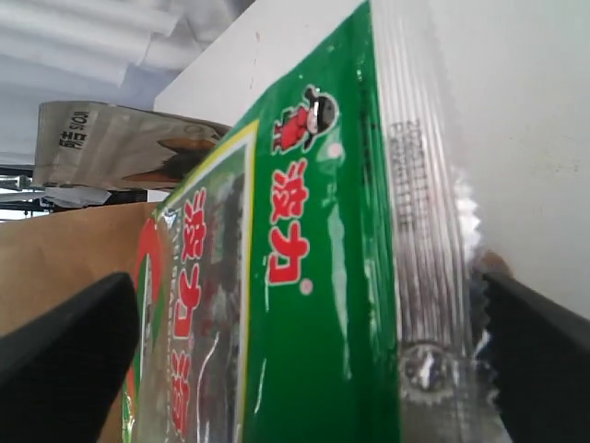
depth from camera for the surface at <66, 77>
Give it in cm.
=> 119
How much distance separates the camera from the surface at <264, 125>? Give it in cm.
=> 13
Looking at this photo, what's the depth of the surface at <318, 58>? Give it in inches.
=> 5
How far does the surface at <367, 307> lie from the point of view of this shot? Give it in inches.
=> 4
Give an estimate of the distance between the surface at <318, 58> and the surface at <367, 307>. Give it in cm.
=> 6
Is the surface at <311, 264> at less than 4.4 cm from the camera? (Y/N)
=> N.
